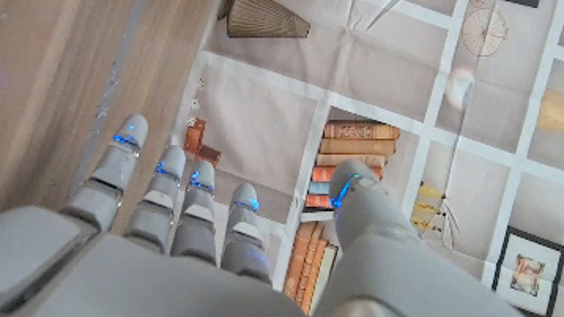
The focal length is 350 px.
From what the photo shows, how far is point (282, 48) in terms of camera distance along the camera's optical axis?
0.53 m

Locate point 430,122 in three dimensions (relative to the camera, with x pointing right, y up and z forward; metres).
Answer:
(0.207, 0.046, 0.561)

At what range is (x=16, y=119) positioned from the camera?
0.457 feet

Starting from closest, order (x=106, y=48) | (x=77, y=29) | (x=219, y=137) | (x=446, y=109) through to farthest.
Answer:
(x=77, y=29), (x=106, y=48), (x=219, y=137), (x=446, y=109)

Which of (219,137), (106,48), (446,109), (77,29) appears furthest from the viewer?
(446,109)

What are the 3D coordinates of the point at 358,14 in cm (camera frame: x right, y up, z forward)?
(10.3, 19.1, 55.0)

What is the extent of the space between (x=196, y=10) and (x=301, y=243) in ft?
1.06

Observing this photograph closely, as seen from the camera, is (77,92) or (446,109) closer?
(77,92)

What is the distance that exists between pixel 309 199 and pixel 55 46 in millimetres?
410

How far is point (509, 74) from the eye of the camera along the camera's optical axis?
585mm

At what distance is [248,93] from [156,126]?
0.16 meters

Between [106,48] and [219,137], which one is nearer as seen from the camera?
[106,48]

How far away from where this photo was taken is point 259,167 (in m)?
0.51

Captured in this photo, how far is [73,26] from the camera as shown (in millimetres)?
165

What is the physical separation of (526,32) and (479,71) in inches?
3.36

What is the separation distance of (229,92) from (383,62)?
0.23 m

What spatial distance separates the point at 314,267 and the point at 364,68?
0.906 ft

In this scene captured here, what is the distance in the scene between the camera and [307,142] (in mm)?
527

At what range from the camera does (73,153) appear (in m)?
0.20

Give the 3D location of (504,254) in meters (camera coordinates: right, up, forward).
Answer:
(0.312, -0.131, 0.573)

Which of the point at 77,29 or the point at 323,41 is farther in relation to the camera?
the point at 323,41

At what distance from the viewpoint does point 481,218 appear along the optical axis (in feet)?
1.87

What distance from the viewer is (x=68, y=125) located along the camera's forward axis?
0.19m
